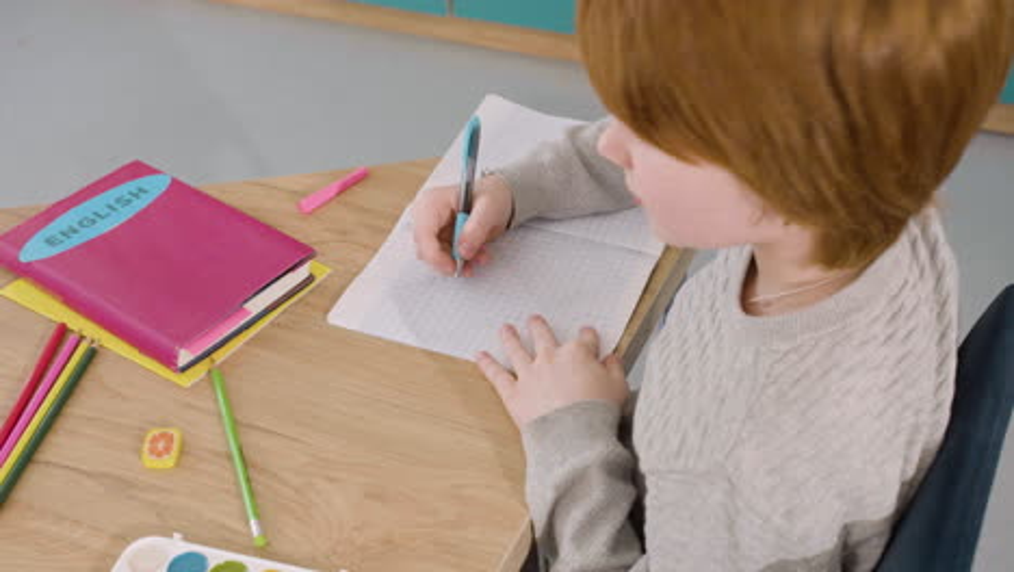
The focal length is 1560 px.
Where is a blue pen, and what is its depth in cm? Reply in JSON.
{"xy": [466, 185], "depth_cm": 117.3}
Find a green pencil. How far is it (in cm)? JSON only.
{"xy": [239, 458], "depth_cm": 102.8}
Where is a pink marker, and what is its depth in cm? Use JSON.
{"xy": [332, 191], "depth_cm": 121.9}
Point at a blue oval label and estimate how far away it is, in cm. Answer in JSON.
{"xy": [94, 217], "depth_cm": 116.0}
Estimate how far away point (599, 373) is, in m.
1.084
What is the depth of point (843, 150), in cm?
85.6
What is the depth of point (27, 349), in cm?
110.0
